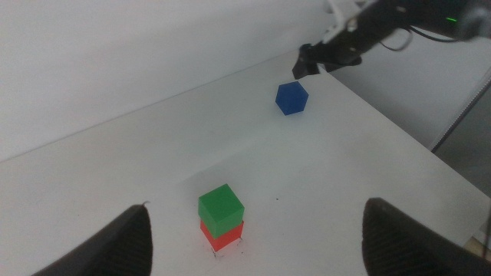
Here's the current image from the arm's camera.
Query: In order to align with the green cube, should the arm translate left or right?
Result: left
